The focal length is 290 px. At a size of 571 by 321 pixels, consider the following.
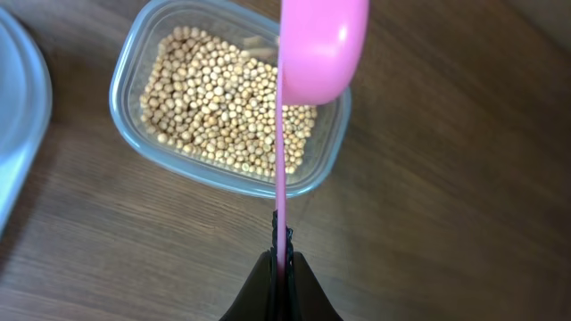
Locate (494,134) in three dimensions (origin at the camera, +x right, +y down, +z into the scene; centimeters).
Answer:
(27.0, -3.3, 36.4)

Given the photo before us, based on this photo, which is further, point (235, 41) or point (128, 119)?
point (235, 41)

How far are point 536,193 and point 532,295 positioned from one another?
0.467 feet

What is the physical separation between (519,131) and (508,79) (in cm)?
7.0

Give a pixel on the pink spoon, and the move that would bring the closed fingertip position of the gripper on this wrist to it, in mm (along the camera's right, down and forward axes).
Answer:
(321, 45), offset (14, -75, 6)

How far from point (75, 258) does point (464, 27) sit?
0.468 m

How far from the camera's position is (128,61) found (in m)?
0.178

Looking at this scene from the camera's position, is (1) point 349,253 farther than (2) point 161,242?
Yes

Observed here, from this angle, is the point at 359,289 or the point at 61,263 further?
the point at 359,289

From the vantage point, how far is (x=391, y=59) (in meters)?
0.314

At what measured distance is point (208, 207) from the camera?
10.45 inches

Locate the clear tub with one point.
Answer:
[126, 82]

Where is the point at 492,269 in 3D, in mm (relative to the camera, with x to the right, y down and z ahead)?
(276, 144, 375)

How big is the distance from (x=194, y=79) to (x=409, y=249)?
0.294 m

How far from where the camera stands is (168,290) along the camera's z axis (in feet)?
0.848

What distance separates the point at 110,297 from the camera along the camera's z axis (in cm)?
24.5

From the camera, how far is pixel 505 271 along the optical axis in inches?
15.02

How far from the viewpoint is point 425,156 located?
13.15 inches

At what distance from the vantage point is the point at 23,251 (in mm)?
225
